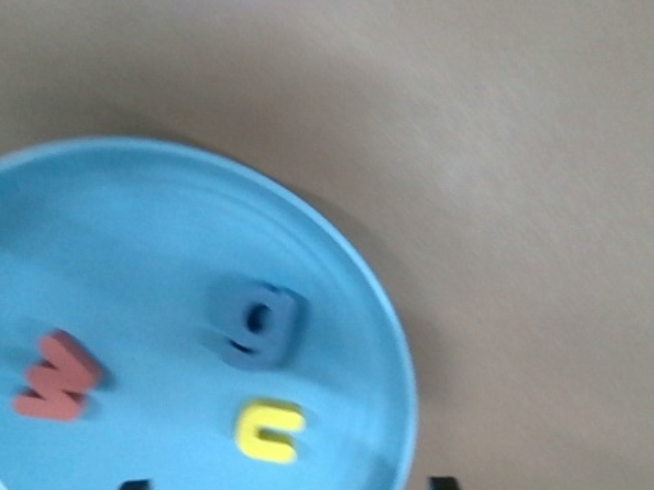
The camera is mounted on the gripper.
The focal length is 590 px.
Estimate the distance that separates the spot at <289, 246> and the spot at <392, 480>. In cm, please.
=> 9.5 centimetres
Checking: how far is the spot at <26, 93> from the spot at <269, 6> (cm)?
=> 8.9 centimetres
Where along the depth axis is the spot at <392, 480>, counting from the camera (cm)?
=> 21.4 centimetres
How far is the spot at <272, 370> from where the picture was taken (cm)?
=> 22.1 centimetres
The spot at <384, 87> to the spot at <272, 370>, how far (cm)?
=> 11.1 centimetres
12 centimetres — is the spot at <47, 381> closer than that to the camera?
=> no
From where this photo was taken, how far away is the spot at <269, 6> (cm)?
=> 20.3 centimetres
